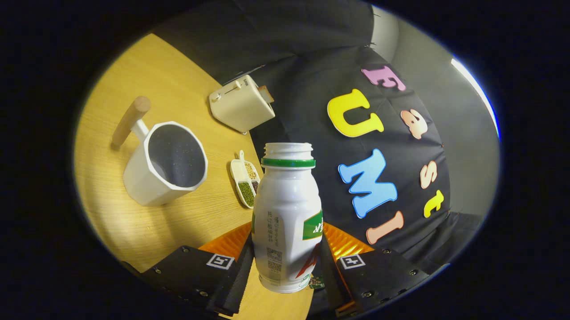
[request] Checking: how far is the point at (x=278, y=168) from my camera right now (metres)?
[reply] About 0.093m.
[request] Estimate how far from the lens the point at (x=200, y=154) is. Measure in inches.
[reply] Close to 5.6in.
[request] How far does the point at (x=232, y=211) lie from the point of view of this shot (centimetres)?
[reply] Around 31.5cm.
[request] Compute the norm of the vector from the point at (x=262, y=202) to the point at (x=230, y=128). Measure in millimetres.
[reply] It's about 505mm.
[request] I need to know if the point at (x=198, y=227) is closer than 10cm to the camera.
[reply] no
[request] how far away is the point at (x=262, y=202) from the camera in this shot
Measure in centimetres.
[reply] Close to 9.5cm.
